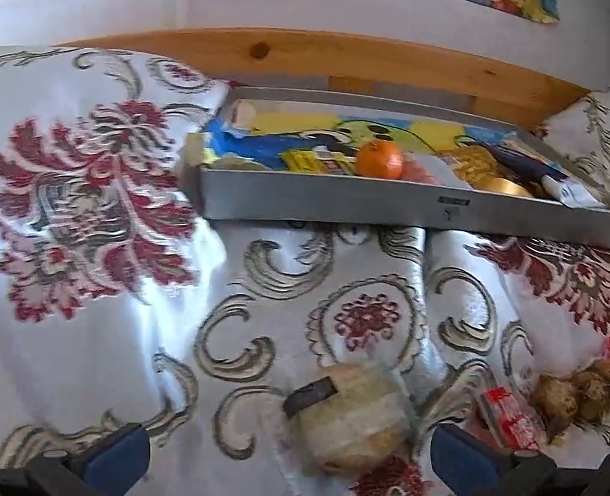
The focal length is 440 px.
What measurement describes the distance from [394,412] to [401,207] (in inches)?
5.85

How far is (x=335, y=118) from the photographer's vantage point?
48.4 cm

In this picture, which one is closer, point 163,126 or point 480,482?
point 480,482

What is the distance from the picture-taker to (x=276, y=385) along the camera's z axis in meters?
0.20

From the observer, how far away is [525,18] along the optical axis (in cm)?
53.7

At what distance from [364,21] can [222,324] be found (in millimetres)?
456

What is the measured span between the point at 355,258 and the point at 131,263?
0.14 m

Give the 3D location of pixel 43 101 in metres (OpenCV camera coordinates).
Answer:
(-0.188, -0.115, 0.272)

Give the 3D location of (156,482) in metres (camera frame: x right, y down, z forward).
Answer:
(-0.060, 0.093, 0.152)

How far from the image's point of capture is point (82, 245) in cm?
22.6

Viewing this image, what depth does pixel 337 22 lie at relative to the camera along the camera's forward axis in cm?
51.7

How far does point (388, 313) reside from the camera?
0.23 meters

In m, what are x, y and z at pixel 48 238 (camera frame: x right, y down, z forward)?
(-0.143, -0.010, 0.217)

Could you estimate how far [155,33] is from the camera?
0.43 m

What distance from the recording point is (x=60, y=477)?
0.07 metres

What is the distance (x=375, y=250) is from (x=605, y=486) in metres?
0.23

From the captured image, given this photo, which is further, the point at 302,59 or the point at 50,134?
the point at 302,59

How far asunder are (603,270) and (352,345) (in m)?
0.21

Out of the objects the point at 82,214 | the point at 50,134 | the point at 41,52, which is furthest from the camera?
the point at 41,52

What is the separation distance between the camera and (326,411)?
6.95 inches

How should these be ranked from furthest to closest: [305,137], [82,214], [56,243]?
[305,137] → [82,214] → [56,243]

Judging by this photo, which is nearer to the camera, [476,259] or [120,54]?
[476,259]

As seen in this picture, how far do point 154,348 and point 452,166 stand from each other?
0.27 metres
